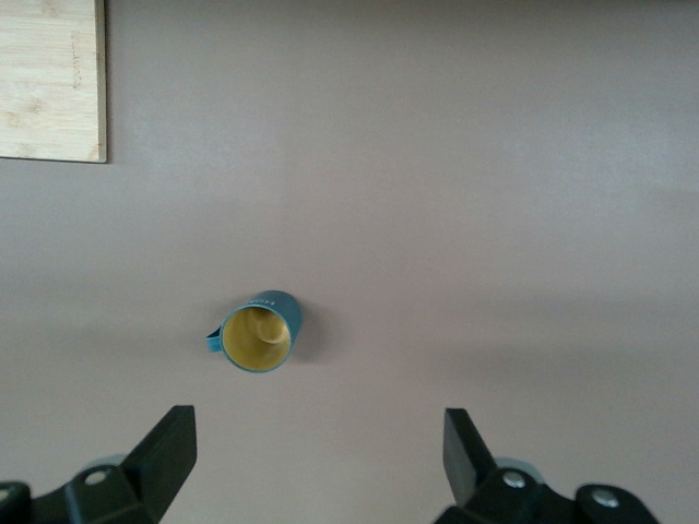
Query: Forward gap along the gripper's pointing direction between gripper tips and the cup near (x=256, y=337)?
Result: 39.0cm
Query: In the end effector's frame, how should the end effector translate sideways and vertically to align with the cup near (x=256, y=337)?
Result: 11.3cm left / 8.4cm down
